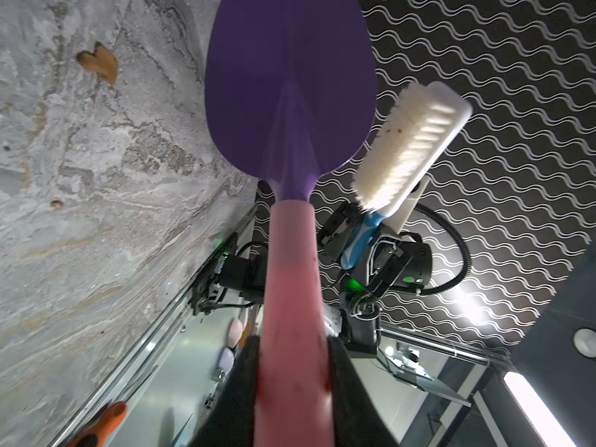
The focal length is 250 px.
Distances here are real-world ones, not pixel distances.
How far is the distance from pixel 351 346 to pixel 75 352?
422 mm

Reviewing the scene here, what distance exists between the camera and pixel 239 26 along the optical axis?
0.104m

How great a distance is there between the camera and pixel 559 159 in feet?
2.067

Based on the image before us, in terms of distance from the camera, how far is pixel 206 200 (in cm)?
39.3

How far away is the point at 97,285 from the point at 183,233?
13.6 cm

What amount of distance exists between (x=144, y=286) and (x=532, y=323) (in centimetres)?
106.3

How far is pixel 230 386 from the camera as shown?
0.242 ft

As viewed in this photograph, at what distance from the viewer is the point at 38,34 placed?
0.411 ft

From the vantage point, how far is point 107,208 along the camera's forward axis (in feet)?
0.659

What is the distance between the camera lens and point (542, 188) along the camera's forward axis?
0.657 m

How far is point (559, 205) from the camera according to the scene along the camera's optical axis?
66.4cm

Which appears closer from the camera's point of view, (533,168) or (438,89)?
(438,89)

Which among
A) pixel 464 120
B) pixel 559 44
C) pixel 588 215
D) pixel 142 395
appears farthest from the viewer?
pixel 588 215

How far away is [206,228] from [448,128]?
375mm

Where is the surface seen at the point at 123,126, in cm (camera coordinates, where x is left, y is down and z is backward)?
(13.8, -7.3, -19.5)

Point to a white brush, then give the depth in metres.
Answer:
(410, 143), 0.148 metres

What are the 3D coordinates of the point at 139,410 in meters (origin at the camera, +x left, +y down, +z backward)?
(0.212, 0.234, -0.346)

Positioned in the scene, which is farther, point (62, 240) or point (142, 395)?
point (142, 395)
